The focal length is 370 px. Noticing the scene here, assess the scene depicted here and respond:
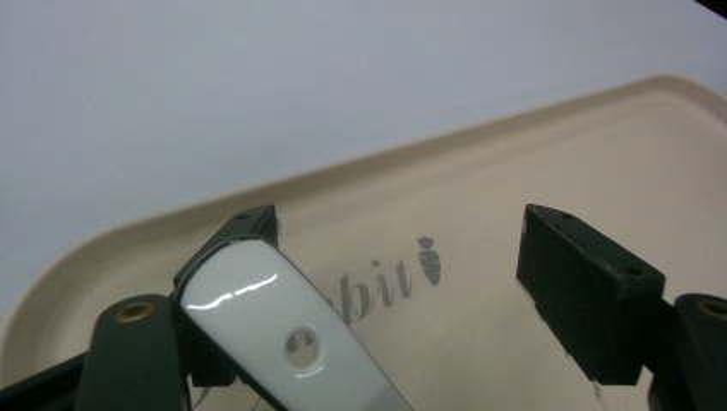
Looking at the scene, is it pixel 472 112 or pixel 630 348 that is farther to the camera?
pixel 472 112

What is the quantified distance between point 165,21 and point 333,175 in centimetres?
13.7

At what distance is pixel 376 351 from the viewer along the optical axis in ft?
0.391

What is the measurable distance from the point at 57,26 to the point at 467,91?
0.211 m

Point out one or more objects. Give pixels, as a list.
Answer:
- white ceramic spoon [287, 334]

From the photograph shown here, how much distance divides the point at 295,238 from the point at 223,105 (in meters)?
0.079

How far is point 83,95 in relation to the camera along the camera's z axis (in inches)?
6.24

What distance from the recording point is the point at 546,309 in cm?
8.5

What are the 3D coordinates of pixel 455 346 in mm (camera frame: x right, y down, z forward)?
(31, 48, 125)

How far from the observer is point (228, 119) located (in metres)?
0.167

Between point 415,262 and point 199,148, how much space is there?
0.100m

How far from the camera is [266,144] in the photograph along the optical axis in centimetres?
16.2

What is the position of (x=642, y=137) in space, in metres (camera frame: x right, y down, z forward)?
(0.163, -0.040, 0.217)

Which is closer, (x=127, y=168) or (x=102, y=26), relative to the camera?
(x=127, y=168)

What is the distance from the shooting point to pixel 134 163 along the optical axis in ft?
0.474

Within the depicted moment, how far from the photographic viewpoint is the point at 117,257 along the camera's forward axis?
0.117 metres

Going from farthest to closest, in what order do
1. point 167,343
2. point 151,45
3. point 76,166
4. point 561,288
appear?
point 151,45, point 76,166, point 561,288, point 167,343

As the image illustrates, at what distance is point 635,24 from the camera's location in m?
0.315
